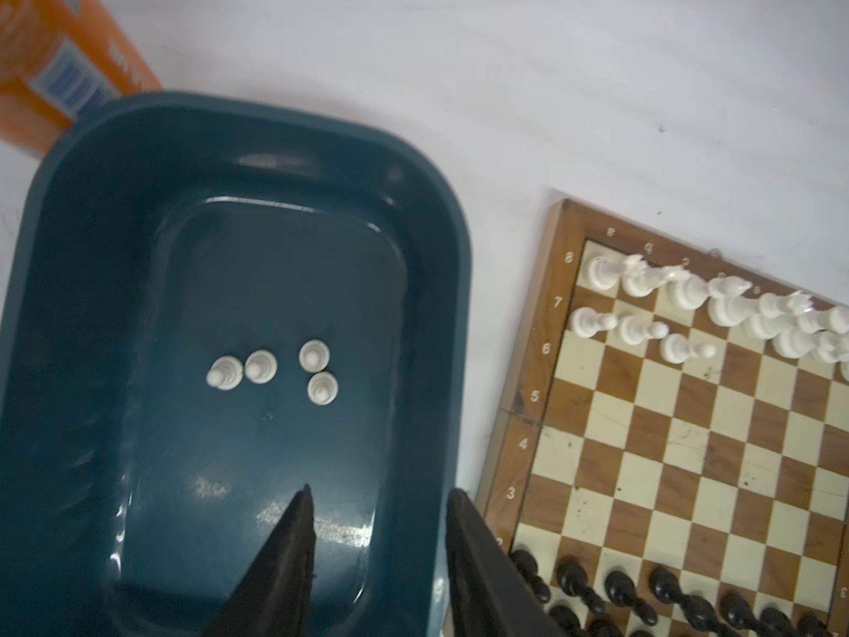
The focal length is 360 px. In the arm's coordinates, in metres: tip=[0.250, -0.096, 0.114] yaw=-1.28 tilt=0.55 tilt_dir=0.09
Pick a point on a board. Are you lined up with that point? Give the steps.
Board: at (703, 468)
Going straight down, the gripper lands at: (354, 421)
Gap right in the picture ≈ 0.202 m
Gap up in the picture ≈ -0.029 m
Picture right, in the arm's axes = (cos(yaw), sin(yaw)) = (cos(-1.28), sin(-1.28)) = (0.287, -0.958)
Picture up, in the arm's axes = (-sin(yaw), cos(yaw)) = (0.958, 0.287)
Move = gap right × picture right + gap up × picture up = 0.202 × (0.287, -0.958) + (-0.029) × (0.958, 0.287) = (0.030, -0.202) m
Target = tip + move = (0.250, -0.096) + (0.030, -0.202) = (0.280, -0.298) m
Distance to move = √(0.030² + (-0.202)²) = 0.204 m
Lined up (within 0.02 m)? 0.204 ≥ 0.02, so no
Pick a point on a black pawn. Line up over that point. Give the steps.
Black pawn: at (620, 589)
Going straight down, the gripper lands at: (354, 421)
Gap right in the picture ≈ 0.139 m
Gap up in the picture ≈ -0.082 m
Picture right, in the arm's axes = (cos(yaw), sin(yaw)) = (cos(-1.28), sin(-1.28)) = (0.287, -0.958)
Picture up, in the arm's axes = (-sin(yaw), cos(yaw)) = (0.958, 0.287)
Move = gap right × picture right + gap up × picture up = 0.139 × (0.287, -0.958) + (-0.082) × (0.958, 0.287) = (-0.039, -0.157) m
Target = tip + move = (0.250, -0.096) + (-0.039, -0.157) = (0.211, -0.253) m
Distance to move = √((-0.039)² + (-0.157)²) = 0.162 m
Lined up before moving (within 0.02 m)? 0.162 ≥ 0.02, so no
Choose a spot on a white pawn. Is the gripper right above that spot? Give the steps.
White pawn: at (588, 320)
Going straight down, the gripper lands at: (354, 421)
Gap right in the picture ≈ 0.126 m
Gap up in the picture ≈ 0.051 m
Picture right, in the arm's axes = (cos(yaw), sin(yaw)) = (cos(-1.28), sin(-1.28)) = (0.287, -0.958)
Picture up, in the arm's axes = (-sin(yaw), cos(yaw)) = (0.958, 0.287)
Move = gap right × picture right + gap up × picture up = 0.126 × (0.287, -0.958) + 0.051 × (0.958, 0.287) = (0.085, -0.106) m
Target = tip + move = (0.250, -0.096) + (0.085, -0.106) = (0.335, -0.202) m
Distance to move = √(0.085² + (-0.106)²) = 0.136 m
Lined up (within 0.02 m)? 0.136 ≥ 0.02, so no
